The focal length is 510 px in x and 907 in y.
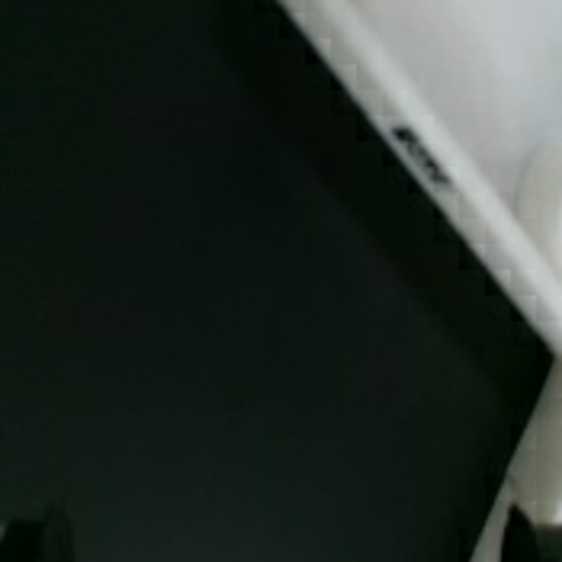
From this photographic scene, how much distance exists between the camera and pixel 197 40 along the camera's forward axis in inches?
7.22

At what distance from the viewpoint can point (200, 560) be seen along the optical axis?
0.667 feet

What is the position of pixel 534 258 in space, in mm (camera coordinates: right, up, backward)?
(90, 4, -186)

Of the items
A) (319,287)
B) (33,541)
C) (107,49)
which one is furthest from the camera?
(319,287)

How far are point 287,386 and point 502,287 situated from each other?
90mm

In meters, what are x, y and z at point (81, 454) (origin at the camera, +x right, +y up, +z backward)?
(-0.076, -0.037, -0.192)

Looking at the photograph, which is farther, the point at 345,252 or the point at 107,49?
the point at 345,252

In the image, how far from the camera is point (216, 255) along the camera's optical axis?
7.56 inches

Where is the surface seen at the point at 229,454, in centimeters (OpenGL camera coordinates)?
(-2.1, -3.9, -20.1)

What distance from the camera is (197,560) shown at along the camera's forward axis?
20.3 cm

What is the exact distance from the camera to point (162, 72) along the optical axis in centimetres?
18.3

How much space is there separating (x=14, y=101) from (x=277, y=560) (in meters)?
0.14

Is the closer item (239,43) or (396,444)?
(239,43)

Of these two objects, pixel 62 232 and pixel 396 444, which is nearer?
pixel 62 232

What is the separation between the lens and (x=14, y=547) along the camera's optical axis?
0.07 metres

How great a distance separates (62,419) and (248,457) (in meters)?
0.07

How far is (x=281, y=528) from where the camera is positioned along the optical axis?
8.16 inches

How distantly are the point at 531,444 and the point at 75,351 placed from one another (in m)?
0.18

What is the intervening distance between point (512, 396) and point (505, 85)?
0.07m

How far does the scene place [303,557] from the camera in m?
0.21

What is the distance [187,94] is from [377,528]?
0.12 m

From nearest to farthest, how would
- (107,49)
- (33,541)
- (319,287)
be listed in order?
(33,541) < (107,49) < (319,287)

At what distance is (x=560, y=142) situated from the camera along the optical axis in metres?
0.20
